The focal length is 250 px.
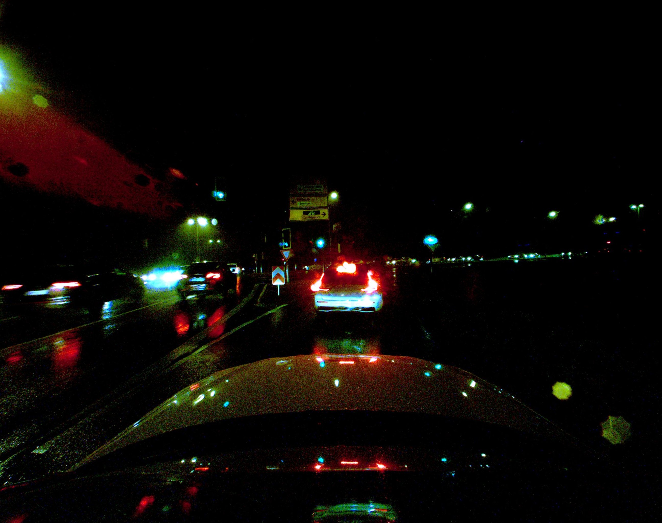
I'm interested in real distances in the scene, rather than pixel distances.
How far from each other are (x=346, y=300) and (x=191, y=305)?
6.36 metres

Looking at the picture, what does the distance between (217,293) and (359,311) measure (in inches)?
257

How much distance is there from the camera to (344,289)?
19.9 ft

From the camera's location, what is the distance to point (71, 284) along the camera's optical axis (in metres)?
7.33

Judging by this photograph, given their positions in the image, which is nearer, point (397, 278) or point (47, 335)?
point (47, 335)

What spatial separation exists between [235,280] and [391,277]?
10624 millimetres

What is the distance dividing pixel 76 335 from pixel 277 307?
4.65 meters

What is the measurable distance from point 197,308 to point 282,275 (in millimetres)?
3299

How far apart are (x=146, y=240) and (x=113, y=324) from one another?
39.0 meters

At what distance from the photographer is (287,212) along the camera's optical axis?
15.3m

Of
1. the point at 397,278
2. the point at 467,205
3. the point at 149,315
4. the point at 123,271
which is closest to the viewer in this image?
the point at 149,315

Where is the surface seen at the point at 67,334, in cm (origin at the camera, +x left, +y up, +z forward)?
(598, -163, 552)

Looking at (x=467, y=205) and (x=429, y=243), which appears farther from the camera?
(x=467, y=205)

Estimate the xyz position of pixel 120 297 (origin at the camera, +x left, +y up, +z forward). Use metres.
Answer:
(7.54, -1.31, 8.67)

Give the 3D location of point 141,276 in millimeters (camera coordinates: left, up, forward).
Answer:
(7154, -593, 9148)

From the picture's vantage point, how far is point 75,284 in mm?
7382

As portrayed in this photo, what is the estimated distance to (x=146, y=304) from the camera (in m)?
9.20

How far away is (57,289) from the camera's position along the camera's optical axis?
23.0 ft

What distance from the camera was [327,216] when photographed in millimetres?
15709

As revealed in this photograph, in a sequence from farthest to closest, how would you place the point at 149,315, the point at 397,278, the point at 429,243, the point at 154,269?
1. the point at 429,243
2. the point at 397,278
3. the point at 154,269
4. the point at 149,315

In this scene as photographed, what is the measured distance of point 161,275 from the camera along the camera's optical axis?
33.1ft

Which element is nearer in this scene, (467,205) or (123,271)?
(123,271)

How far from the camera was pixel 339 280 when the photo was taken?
6168 millimetres
